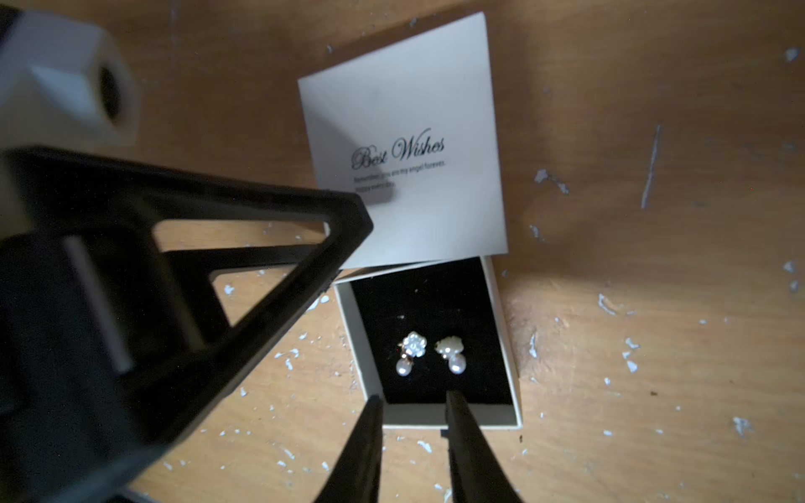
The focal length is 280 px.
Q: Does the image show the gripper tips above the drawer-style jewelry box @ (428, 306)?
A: No.
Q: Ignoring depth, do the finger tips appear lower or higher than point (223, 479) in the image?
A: In the image, the finger tips appear higher than point (223, 479).
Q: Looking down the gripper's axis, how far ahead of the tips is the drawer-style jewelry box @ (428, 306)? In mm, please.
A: About 51 mm along the axis.
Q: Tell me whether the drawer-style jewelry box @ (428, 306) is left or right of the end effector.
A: Right, that's it.
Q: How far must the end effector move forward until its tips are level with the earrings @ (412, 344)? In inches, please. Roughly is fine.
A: Roughly 2 in ahead of the tips.
